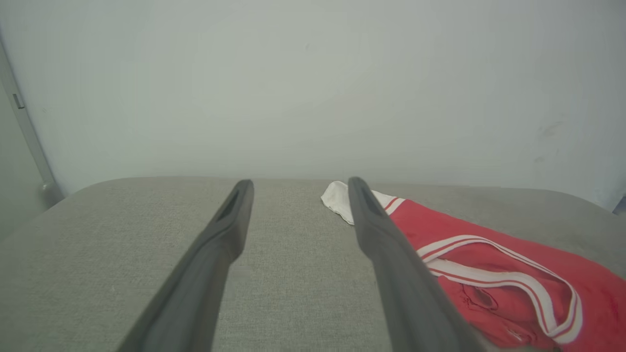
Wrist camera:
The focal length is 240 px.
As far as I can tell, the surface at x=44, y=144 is 0.557 m from the camera.
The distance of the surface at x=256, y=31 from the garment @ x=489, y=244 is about 0.553 m.
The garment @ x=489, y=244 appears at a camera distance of 0.265 m.
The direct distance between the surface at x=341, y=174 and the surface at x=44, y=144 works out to 0.752 m.
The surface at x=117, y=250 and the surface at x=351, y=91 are 0.530 m apart.
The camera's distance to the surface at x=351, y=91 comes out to 0.581 m.
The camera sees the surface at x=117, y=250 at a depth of 0.271 m.
